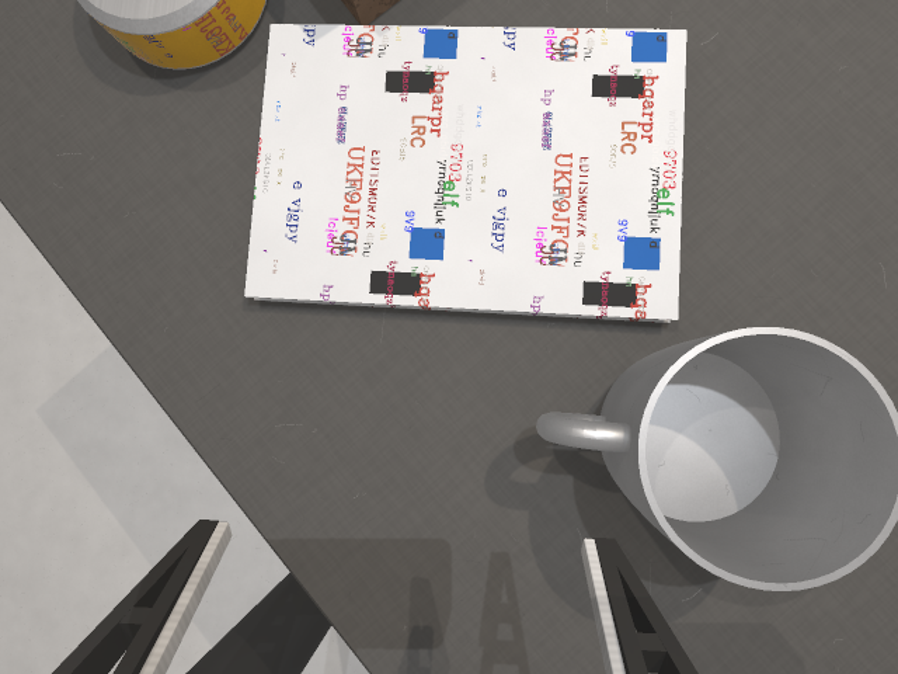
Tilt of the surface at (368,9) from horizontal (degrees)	90°
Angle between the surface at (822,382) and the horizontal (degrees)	89°
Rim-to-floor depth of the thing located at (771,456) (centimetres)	6.3 centimetres
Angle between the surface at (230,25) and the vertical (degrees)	0°
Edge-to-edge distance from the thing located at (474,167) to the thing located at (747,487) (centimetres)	1.1 centimetres
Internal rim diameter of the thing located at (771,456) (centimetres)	7.6 centimetres
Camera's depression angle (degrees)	84°
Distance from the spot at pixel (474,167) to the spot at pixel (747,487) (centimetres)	18.1 centimetres
